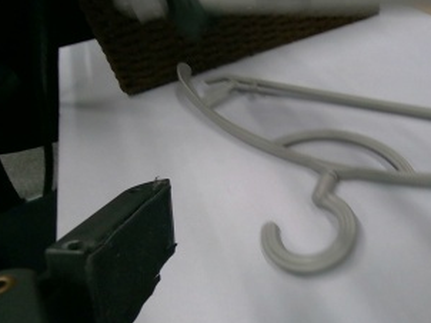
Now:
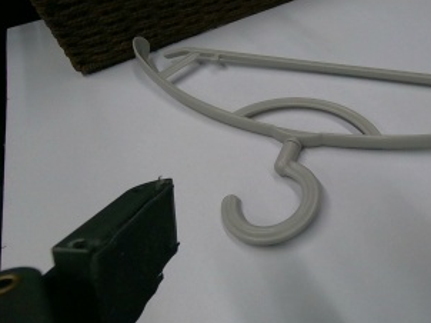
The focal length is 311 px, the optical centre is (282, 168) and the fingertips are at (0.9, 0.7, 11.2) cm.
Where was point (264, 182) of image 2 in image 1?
[302, 211]
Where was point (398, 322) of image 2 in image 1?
out of view
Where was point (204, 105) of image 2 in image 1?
[243, 131]
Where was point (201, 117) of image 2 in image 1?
[241, 144]
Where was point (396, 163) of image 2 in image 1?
[429, 200]
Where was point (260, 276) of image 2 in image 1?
[296, 303]
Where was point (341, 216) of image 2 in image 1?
[377, 250]
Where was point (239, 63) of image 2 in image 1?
[275, 93]
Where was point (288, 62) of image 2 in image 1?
[324, 94]
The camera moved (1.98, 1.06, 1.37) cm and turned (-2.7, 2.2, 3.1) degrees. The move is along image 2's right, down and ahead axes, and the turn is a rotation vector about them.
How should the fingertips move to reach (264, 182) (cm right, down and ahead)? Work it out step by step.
Match in image 1: (302, 211)
Lens distortion: small
Corrected for the turn = (302, 211) rotated by (2.7, -2.2, -3.1) degrees = (292, 195)
Parallax in x = 292 - 264 = 28 px
Pixels from centre = 292 - 282 = 10 px
Depth = (focal length * move right - pixels from centre * move ahead) / parallax = (311 * 1.98 - 10 * 1.37) / 28 = (615.78 - 13.7) / 28 = 602.08 / 28 = 21.5 cm
Right of the camera = (x - centre x) * depth / focal length = (264 - 282) * 21.5 / 311 = -1.2 cm
Down from the camera = (y - centre y) * depth / focal length = (182 - 168) * 21.5 / 311 = 1.0 cm
From the fingertips = (right, down, depth) - fingertips = (-1.2, 1.0, 21.5) - (0.9, 0.7, 11.2) = (-2.1, 0.3, 10.3) cm
Between the fingers? no
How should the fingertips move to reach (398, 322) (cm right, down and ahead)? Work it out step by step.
Match in image 1: out of view, so can't triangulate
Depth by eye ~ 15.2 cm
Right of the camera = (x - centre x) * depth / focal length = (398 - 282) * 15.2 / 311 = 5.7 cm
Down from the camera = (y - centre y) * depth / focal length = (322 - 168) * 15.2 / 311 = 7.5 cm
From the fingertips = (right, down, depth) - fingertips = (5.7, 7.5, 15.2) - (0.9, 0.7, 11.2) = (4.8, 6.8, 4.0) cm
Between the fingers? no
